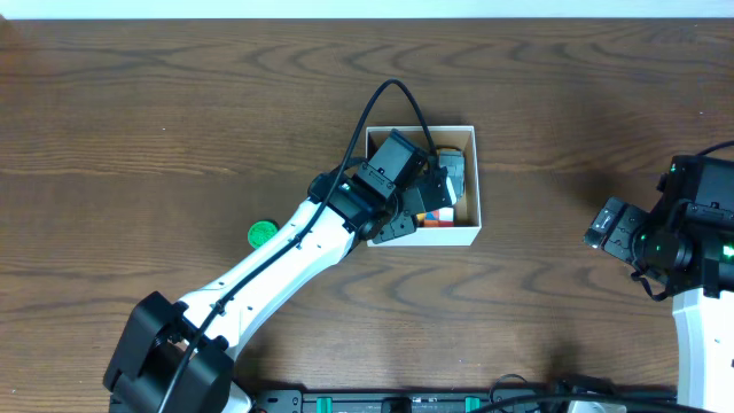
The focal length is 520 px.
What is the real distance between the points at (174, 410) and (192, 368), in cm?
4.6
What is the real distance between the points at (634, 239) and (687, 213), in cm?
11.6
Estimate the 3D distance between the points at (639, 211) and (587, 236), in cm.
6.8
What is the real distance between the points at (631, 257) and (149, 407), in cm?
54.9
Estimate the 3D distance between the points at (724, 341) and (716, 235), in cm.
9.1
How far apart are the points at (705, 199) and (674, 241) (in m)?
0.075
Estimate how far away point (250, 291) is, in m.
0.451
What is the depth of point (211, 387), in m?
0.401
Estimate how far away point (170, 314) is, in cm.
41.7
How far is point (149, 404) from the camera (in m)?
0.434
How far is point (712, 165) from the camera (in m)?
0.505
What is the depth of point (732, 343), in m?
0.426
